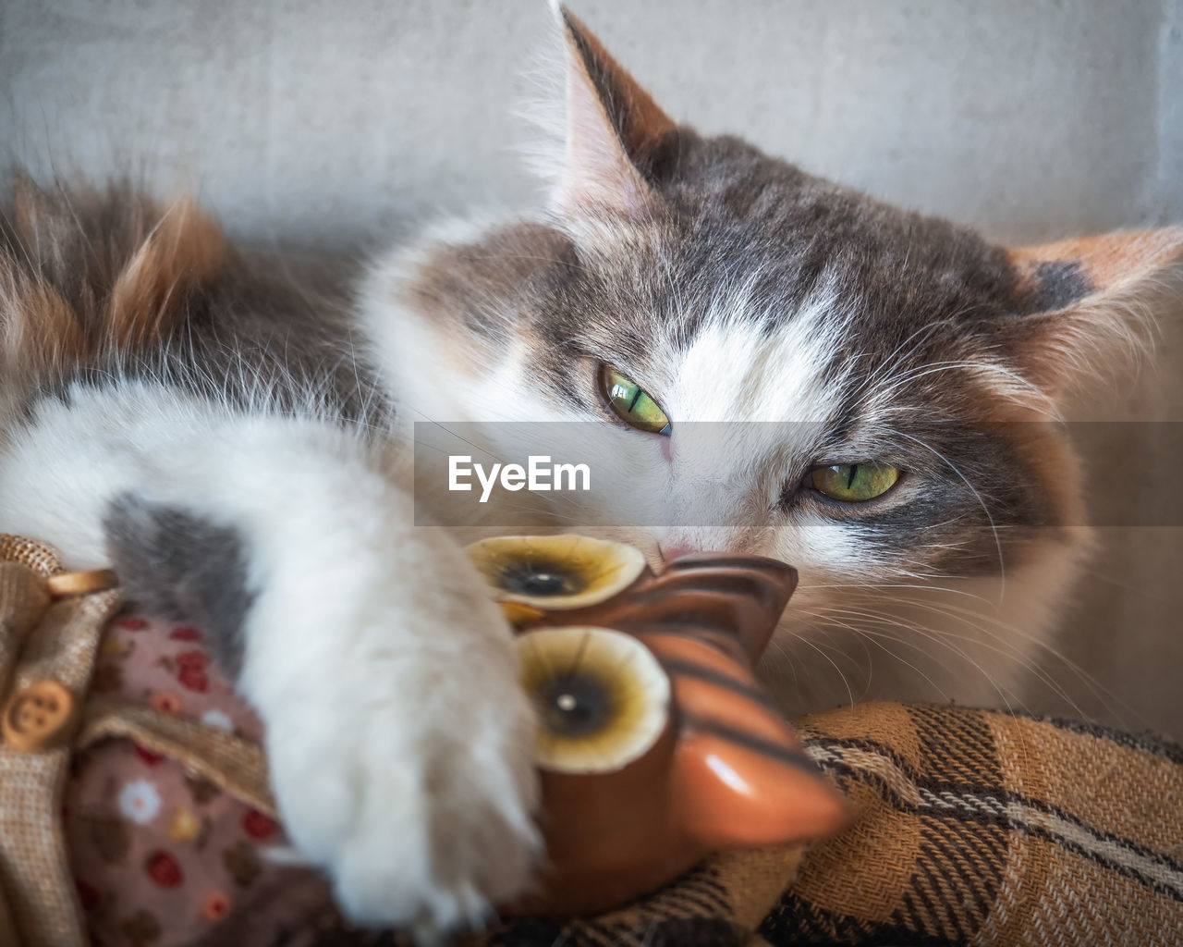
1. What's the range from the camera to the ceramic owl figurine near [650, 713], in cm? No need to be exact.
21
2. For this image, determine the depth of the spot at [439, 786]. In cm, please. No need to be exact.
20
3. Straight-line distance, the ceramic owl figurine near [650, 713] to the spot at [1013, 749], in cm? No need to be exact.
13
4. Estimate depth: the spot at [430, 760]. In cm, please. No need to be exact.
20
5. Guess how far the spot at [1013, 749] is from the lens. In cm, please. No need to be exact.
29
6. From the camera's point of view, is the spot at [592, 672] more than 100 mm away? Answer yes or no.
Yes
